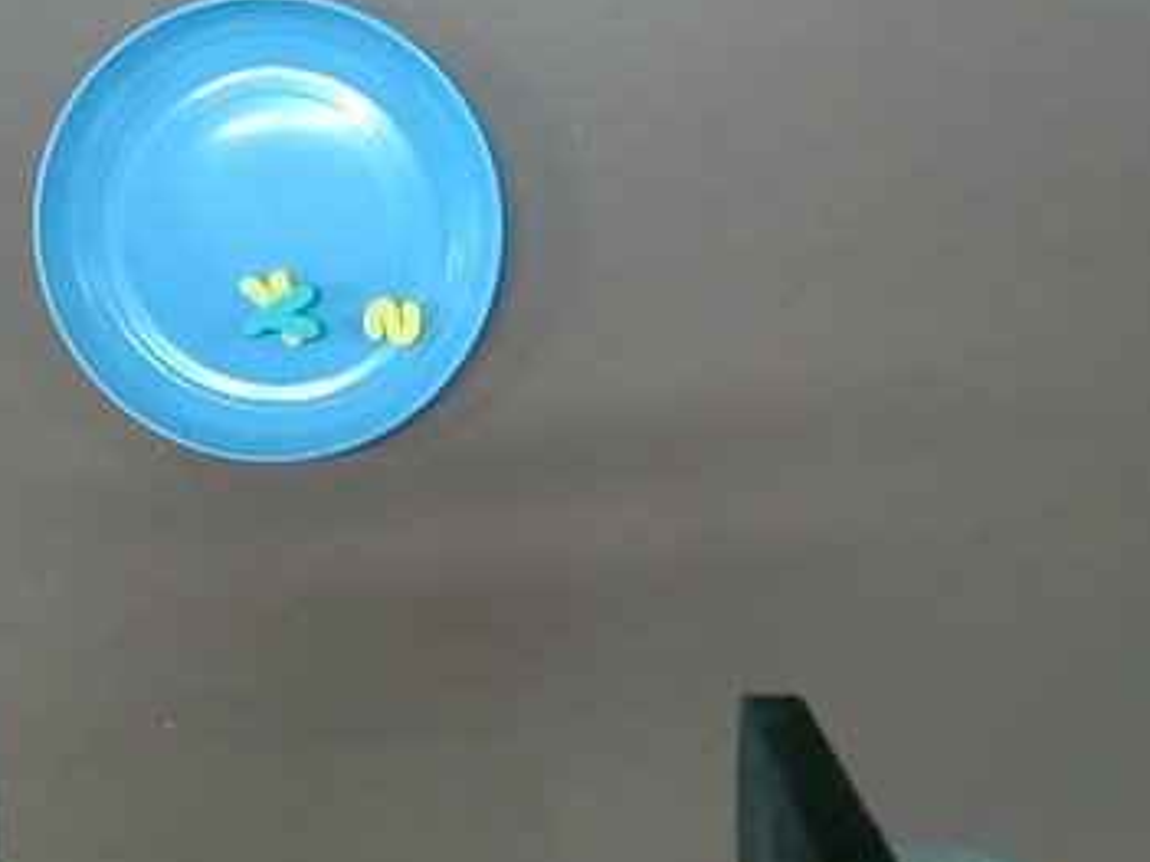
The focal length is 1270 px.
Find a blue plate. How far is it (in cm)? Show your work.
Position in the image: (244, 149)
Edges: (34, 229), (502, 229)
Size in pixels = 502 - 34 = 468 px
Real size ≈ 19.7 cm
Depth = focal length * real size / size in pixels = 1270 * 19.7 / 468 = 53.5 cm
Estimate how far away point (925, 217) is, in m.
0.55
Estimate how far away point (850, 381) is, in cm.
55.8
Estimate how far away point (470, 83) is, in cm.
55.1
